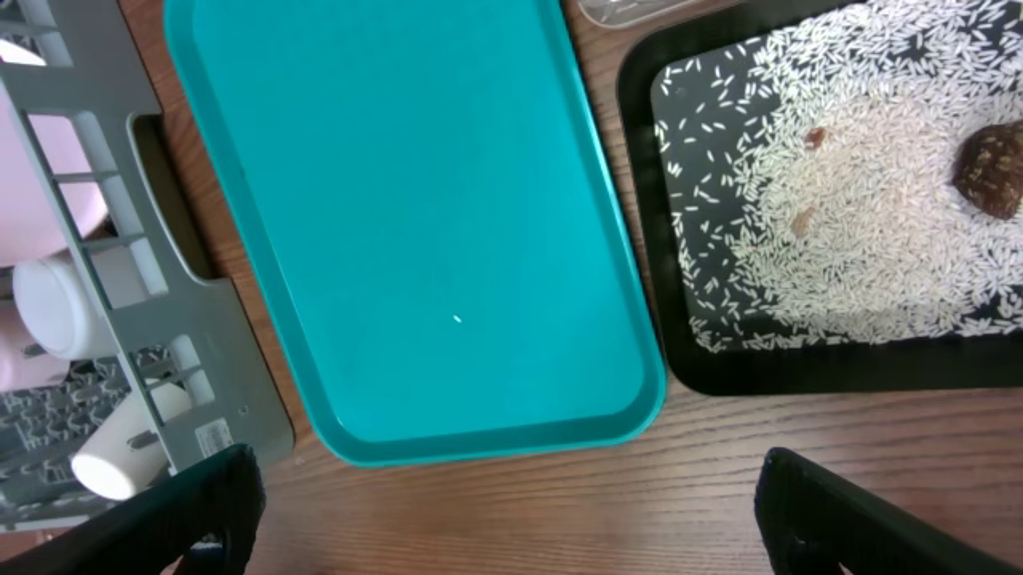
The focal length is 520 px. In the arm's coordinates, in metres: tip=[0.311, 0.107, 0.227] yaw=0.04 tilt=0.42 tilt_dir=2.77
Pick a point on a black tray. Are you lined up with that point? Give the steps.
Black tray: pixel (953, 361)
Spot straight below the gripper: (661, 251)
Gap right in the image ≈ 0.143 m
Gap up in the image ≈ -0.044 m
Image right, in the arm's axes = (cos(yaw), sin(yaw)) = (cos(0.04), sin(0.04)) = (0.999, 0.040)
Image up, in the arm's axes = (-sin(yaw), cos(yaw)) = (-0.040, 0.999)
Move = gap right * image right + gap up * image up = 0.143 * (0.999, 0.040) + (-0.044) * (-0.040, 0.999) = (0.145, -0.038) m
Target = tip + move = (0.311, 0.107) + (0.145, -0.038) = (0.456, 0.069) m
Length of the move = sqrt(0.145^2 + (-0.038)^2) = 0.150 m
Lined up (within 0.02 m)? 0.150 >= 0.02, so no
